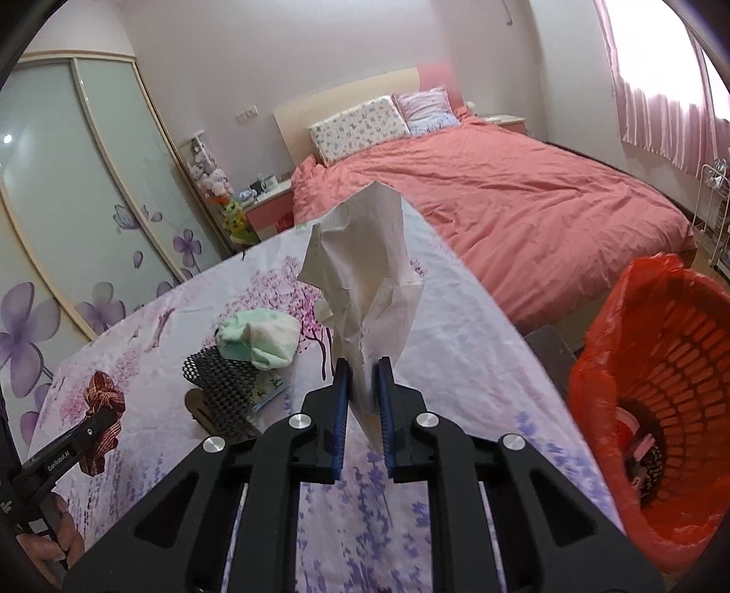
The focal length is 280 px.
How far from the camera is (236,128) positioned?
1.740m

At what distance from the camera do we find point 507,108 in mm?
1956

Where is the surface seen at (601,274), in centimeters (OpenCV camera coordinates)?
(55.0, -5.4, 48.0)

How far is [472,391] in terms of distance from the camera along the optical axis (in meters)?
0.158

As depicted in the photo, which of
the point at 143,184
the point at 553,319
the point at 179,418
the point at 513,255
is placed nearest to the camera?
the point at 179,418

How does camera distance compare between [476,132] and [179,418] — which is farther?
[476,132]

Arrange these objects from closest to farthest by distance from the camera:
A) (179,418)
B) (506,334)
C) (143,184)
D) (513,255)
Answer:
(506,334), (179,418), (513,255), (143,184)

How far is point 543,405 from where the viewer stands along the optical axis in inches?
5.22

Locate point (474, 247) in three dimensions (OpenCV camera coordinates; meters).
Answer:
(0.271, -0.124, 0.652)

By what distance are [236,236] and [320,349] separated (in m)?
2.171

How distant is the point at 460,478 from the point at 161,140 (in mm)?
2525

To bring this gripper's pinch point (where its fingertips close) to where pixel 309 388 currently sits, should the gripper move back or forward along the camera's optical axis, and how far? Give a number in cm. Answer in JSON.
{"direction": "forward", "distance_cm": 7.3}

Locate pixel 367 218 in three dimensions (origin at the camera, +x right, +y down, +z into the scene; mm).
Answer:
(1, -30, 103)

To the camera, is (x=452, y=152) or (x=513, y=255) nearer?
(x=513, y=255)

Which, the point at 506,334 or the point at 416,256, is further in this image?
the point at 416,256

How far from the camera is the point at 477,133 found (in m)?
1.453

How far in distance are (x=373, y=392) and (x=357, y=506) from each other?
0.286 feet

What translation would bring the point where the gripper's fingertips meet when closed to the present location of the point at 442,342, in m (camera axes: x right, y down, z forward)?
(0.054, -0.004, 0.065)

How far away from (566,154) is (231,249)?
254.3 centimetres

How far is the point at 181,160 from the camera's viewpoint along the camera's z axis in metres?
1.707

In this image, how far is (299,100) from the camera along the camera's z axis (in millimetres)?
1681

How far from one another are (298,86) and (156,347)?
2.144 meters

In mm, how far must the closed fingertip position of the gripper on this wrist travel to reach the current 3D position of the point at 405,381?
62

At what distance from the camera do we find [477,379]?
0.535 ft

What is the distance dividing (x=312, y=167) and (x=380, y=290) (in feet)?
6.263

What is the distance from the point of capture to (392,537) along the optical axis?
10.8 cm

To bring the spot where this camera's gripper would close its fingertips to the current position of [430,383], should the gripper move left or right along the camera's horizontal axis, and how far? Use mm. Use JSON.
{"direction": "right", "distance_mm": 42}
